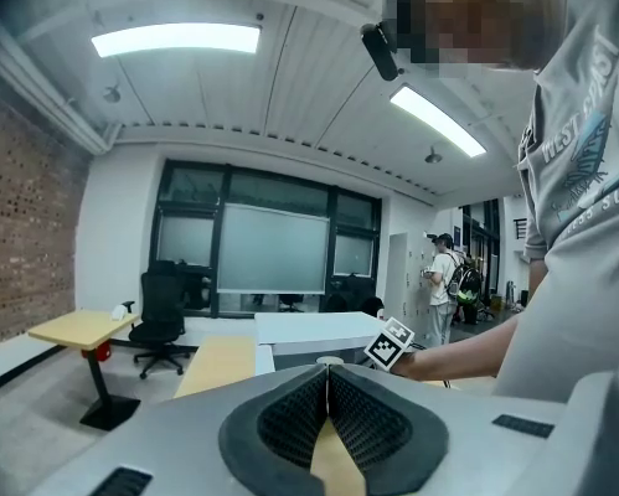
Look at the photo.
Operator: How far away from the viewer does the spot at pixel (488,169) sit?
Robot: That's 211.8 cm.
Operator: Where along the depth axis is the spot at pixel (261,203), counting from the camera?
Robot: Around 296.0 cm.
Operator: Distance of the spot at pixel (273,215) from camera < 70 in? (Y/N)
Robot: N
